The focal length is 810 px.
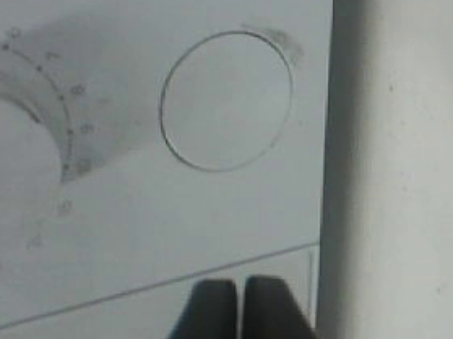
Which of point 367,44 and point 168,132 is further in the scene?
point 367,44

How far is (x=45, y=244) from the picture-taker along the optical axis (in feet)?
0.62

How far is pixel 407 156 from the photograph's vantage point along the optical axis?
0.689 feet

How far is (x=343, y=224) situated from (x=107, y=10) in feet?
0.35

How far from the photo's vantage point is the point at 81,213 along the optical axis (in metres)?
0.19

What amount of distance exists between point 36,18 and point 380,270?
0.12 m

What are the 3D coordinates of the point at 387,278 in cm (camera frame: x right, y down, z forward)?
(4.5, 3.0, 22.8)

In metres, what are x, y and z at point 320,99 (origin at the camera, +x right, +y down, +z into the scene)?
(0.024, -0.018, 0.205)

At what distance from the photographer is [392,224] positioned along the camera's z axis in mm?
221

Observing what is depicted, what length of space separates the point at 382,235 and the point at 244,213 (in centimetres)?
4.3

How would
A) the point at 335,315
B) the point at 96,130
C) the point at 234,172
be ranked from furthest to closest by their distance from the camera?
the point at 335,315
the point at 234,172
the point at 96,130

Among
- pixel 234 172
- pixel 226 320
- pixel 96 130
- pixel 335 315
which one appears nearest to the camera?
pixel 226 320

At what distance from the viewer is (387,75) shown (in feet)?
0.70

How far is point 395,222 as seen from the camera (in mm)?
220

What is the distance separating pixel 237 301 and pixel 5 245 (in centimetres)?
7.2

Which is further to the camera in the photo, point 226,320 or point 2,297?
point 2,297

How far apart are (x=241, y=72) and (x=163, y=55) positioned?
21 millimetres

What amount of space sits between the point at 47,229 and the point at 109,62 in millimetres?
41

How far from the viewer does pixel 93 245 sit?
194mm

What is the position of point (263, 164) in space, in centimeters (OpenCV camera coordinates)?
(1.0, -0.1, 20.6)

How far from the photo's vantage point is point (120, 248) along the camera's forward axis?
0.20m

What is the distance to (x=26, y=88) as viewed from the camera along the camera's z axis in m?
0.17

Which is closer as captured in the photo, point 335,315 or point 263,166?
point 263,166
